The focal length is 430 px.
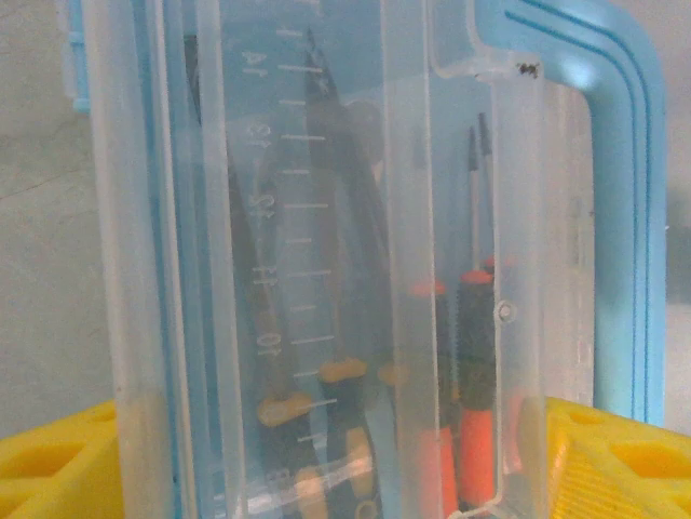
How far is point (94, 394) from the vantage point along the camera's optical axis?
0.161 m

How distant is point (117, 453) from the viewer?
0.236ft

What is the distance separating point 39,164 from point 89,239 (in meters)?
0.031

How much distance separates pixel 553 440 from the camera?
0.079m

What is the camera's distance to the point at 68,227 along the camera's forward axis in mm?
156

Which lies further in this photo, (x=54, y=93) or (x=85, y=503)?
(x=54, y=93)

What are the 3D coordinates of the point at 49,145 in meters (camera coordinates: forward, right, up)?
(0.152, -0.105, 0.042)

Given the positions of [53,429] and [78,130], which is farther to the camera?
[78,130]

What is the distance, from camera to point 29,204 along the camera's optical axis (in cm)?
14.9

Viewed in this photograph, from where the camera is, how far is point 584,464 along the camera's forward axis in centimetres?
7.0

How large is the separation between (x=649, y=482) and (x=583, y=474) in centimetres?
1.2

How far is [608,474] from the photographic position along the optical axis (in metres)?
0.064

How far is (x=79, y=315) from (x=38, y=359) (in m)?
0.020

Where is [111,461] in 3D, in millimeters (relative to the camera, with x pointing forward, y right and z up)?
(71, -38, -34)

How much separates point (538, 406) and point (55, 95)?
0.182 m

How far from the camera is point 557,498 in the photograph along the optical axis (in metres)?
0.078
